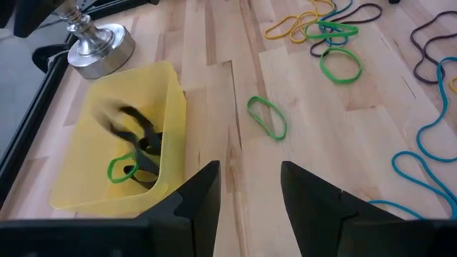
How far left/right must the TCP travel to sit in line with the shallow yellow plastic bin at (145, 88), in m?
left by 0.138 m

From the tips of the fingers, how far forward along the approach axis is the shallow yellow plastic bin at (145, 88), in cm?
approximately 24.6 cm

